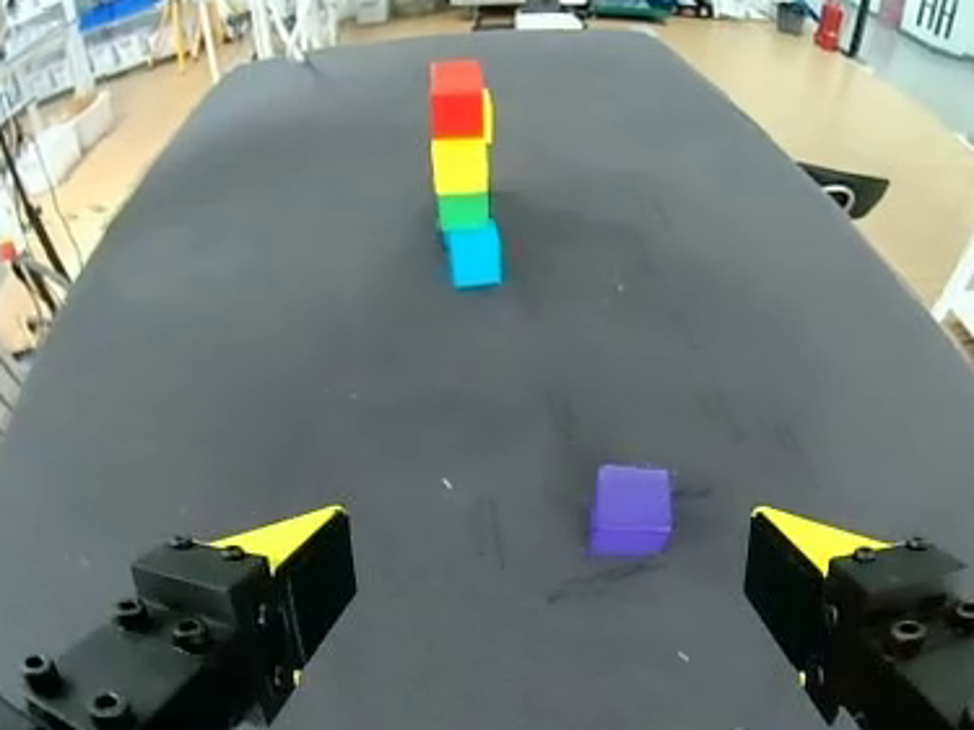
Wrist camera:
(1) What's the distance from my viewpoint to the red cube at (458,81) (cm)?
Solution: around 29.4 cm
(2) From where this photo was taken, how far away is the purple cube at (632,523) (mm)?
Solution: around 206 mm
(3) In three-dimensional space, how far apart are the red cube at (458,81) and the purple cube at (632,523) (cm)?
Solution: around 25.4 cm
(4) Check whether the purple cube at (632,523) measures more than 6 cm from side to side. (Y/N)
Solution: N
